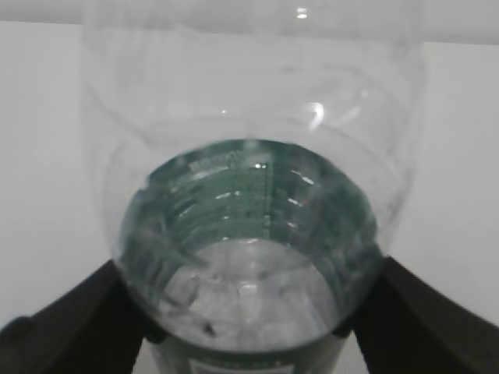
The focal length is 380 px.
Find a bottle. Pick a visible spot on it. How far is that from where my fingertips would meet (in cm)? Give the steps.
Where the fingertips would meet: pixel (247, 253), depth ≈ 12.1 cm
Bottle: pixel (252, 126), depth ≈ 25.5 cm
Ahead = object depth - fingertip depth = 25.5 - 12.1 = 13.4 cm
Right of the fingertips ≈ 0.2 cm
Down from the fingertips ≈ -5.6 cm
Distance = √(ahead² + right² + down²) = √(13.4² + 0.2² + (-5.6)²) = 14.5 cm
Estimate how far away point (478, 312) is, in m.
0.16
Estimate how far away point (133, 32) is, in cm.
35.4
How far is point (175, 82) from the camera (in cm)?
29.2
